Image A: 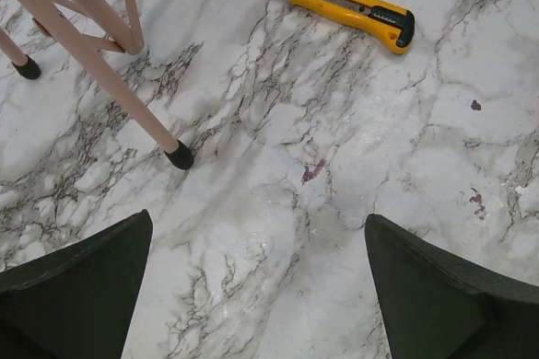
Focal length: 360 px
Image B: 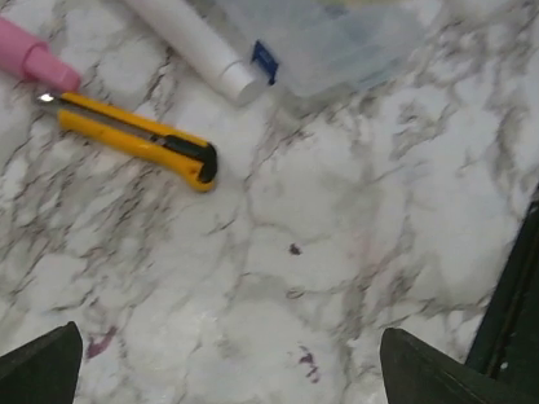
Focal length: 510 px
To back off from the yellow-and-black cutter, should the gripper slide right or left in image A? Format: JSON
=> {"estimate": "left"}
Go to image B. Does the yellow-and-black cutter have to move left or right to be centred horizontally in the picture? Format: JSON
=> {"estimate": "right"}
